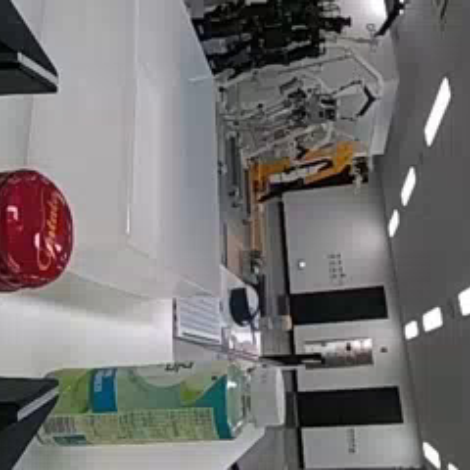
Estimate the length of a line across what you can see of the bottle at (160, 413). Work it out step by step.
Physical span ~ 5.1 cm
Endpoints: (159, 365), (162, 442)
Span in pixels = sqrt((162 - 159)**2 + (442 - 365)**2) = 77 px
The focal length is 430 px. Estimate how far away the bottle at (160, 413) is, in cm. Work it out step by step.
Distance = focal length * physical span / span in pixels = 430 * 5.1 / 77 = 28.5 cm
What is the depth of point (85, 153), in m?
0.319
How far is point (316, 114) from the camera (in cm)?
405.5
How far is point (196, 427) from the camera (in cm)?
28.8
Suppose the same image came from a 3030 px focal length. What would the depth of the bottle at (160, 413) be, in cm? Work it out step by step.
Distance = focal length * physical span / span in pixels = 3030 * 5.1 / 77 = 200.7 cm
